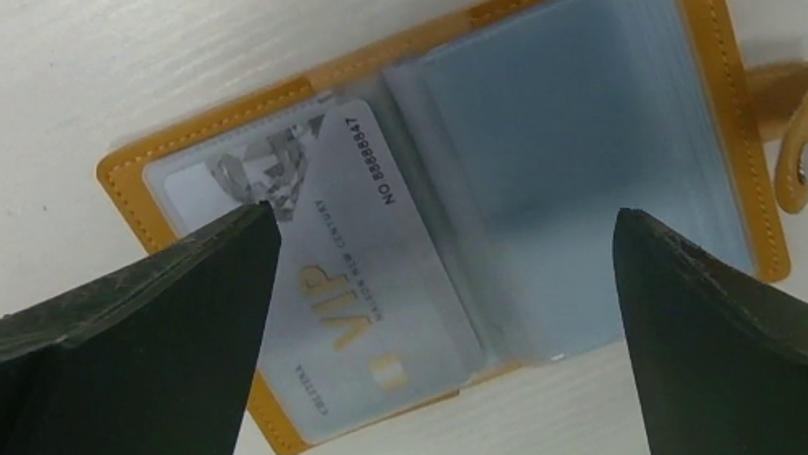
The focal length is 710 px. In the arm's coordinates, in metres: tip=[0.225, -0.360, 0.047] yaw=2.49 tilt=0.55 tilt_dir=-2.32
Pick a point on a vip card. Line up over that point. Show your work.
Vip card: pixel (363, 264)
Going straight down, the gripper lands at: (445, 169)
Offset right in the picture ≈ -0.021 m
Offset up in the picture ≈ -0.026 m
Picture right, in the arm's axes = (cos(yaw), sin(yaw)) = (cos(2.49), sin(2.49)) = (-0.795, 0.606)
Picture up, in the arm's axes = (-sin(yaw), cos(yaw)) = (-0.606, -0.795)
Move = offset right × picture right + offset up × picture up = -0.021 × (-0.795, 0.606) + (-0.026) × (-0.606, -0.795) = (0.032, 0.008) m
New position = tip + move = (0.225, -0.360) + (0.032, 0.008) = (0.257, -0.352) m
Distance to move = √(0.032² + 0.008²) = 0.033 m
Lined up before moving (within 0.02 m)? 0.033 ≥ 0.02, so no
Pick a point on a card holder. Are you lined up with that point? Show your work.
Card holder: pixel (553, 135)
Going straight down, the gripper lands at: (445, 169)
Offset right in the picture ≈ 0.027 m
Offset up in the picture ≈ 0.009 m
Picture right, in the arm's axes = (cos(yaw), sin(yaw)) = (cos(2.49), sin(2.49)) = (-0.795, 0.606)
Picture up, in the arm's axes = (-sin(yaw), cos(yaw)) = (-0.606, -0.795)
Move = offset right × picture right + offset up × picture up = 0.027 × (-0.795, 0.606) + 0.009 × (-0.606, -0.795) = (-0.027, 0.009) m
New position = tip + move = (0.225, -0.360) + (-0.027, 0.009) = (0.198, -0.351) m
Distance to move = √((-0.027)² + 0.009²) = 0.028 m
Lined up (within 0.02 m)? 0.028 ≥ 0.02, so no
